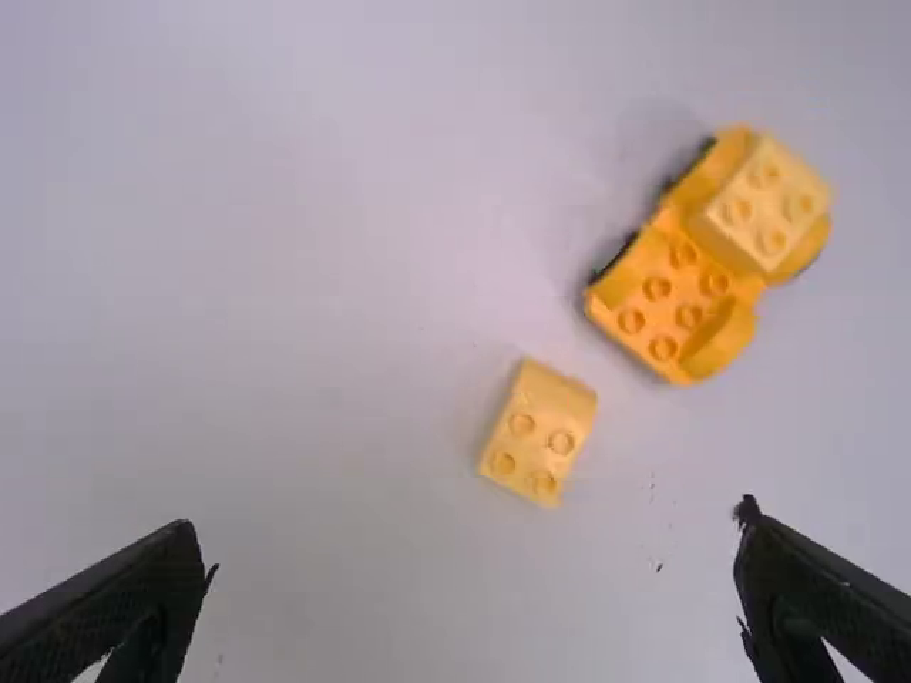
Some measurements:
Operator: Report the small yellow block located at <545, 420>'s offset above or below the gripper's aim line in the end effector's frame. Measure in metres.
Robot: Down 0.042 metres.
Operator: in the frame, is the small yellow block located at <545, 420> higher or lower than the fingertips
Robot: Higher.
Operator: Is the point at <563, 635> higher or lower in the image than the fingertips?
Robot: Lower.
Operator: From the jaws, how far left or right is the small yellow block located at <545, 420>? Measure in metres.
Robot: Right 0.028 metres.
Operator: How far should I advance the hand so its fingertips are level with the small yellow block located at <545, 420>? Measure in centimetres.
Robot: 10.2 centimetres.
